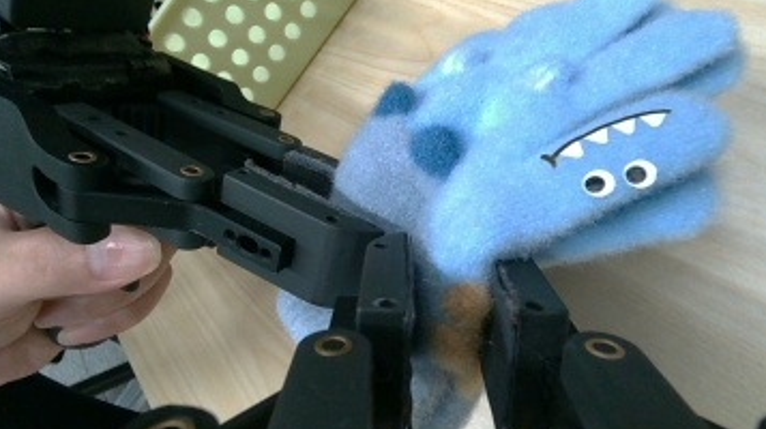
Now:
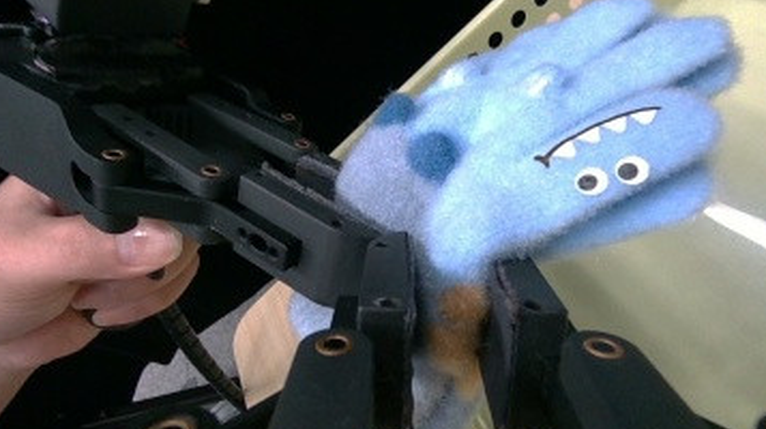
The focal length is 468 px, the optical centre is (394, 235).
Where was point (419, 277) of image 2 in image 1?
moved
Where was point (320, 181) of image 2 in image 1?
moved
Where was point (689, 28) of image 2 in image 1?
moved
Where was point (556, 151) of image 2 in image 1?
moved
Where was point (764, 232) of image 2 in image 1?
out of view
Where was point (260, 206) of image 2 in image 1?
moved
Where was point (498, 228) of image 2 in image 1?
moved
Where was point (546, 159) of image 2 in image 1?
moved
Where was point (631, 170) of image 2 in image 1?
moved
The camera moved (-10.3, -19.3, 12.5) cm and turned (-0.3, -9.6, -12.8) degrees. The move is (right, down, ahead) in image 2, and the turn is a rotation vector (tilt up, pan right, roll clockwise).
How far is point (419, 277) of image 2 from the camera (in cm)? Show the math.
Match in image 1: it moved, so can't triangulate
Depth ≈ 9.2 cm
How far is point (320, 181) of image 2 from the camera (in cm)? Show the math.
Match in image 1: it moved, so can't triangulate
Depth ≈ 14.7 cm
